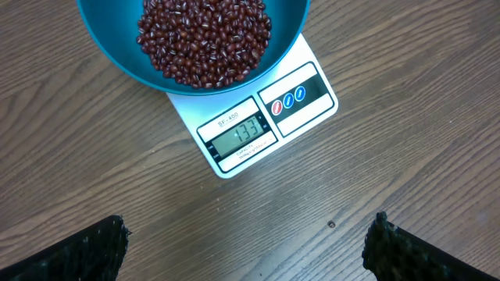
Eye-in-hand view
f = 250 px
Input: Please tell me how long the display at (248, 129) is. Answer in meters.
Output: 0.052 meters.
